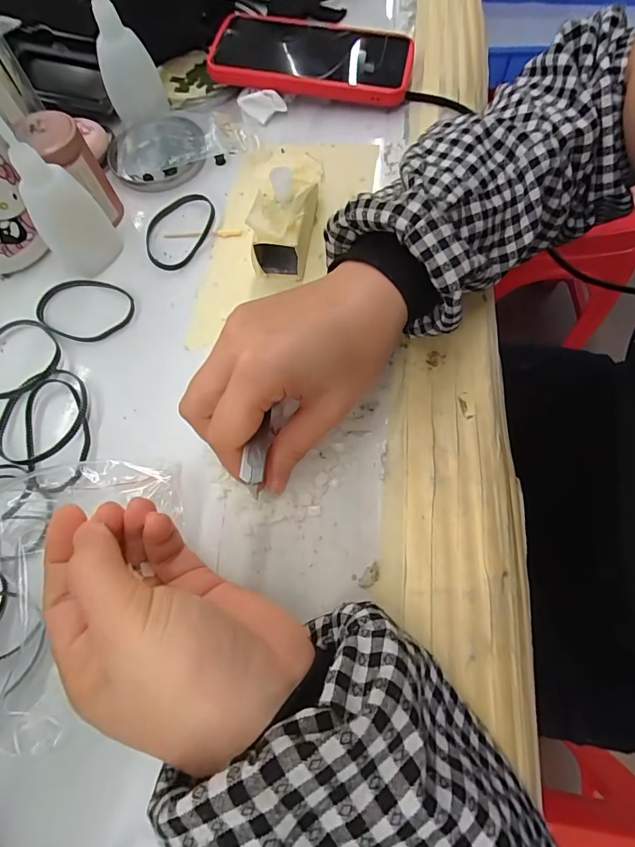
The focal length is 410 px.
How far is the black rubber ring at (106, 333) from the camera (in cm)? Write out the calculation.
Edges: (36, 306), (133, 315)
Physical size: about 6.8 cm
Apparent size = sqrt((133 - 36)^2 + (315 - 306)^2) = 97 px
Distance from the camera = focal length * physical size / apparent size = 410 * 6.8 / 97 = 28.7 cm
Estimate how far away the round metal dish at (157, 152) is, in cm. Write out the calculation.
Edges: (108, 154), (206, 153)
Physical size: about 8.0 cm
Apparent size = sqrt((206 - 108)^2 + (154 - 153)^2) = 98 px
Distance from the camera = focal length * physical size / apparent size = 410 * 8.0 / 98 = 33.5 cm
